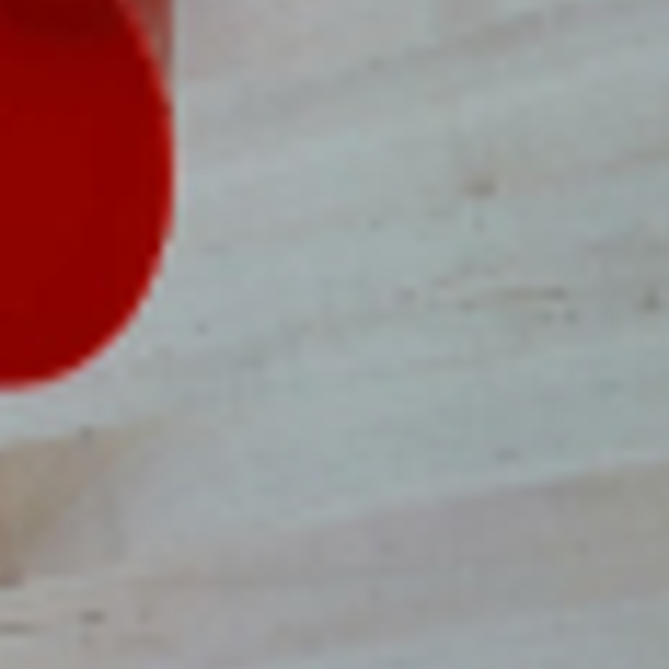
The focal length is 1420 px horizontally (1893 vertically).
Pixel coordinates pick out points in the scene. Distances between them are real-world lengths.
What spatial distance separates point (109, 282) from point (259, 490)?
0.117 m

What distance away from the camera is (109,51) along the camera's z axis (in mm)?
306

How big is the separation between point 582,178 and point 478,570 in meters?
0.092

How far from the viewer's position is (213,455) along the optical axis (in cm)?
37.4

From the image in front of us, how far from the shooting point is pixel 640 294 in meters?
0.353

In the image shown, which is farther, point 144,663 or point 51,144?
point 144,663

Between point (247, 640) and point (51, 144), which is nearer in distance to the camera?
point (51, 144)

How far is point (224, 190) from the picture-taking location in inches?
13.53

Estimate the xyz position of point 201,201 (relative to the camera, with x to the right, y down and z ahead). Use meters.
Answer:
(-0.032, -0.024, 0.345)

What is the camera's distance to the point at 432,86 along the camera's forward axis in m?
0.332

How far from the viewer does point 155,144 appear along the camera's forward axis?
273mm

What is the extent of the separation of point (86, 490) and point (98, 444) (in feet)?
0.039

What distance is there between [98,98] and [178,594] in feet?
0.420

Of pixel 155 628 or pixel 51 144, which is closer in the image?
pixel 51 144

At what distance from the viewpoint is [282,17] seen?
32.5 centimetres

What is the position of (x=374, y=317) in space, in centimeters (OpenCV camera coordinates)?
(1.0, -0.3, 35.8)

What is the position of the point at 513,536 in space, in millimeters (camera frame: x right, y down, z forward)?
(48, 40, 383)

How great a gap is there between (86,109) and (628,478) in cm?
16.3

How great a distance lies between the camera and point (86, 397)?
1.196 feet

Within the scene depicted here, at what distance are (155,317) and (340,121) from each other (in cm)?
6.1

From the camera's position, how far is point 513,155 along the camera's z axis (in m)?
0.339
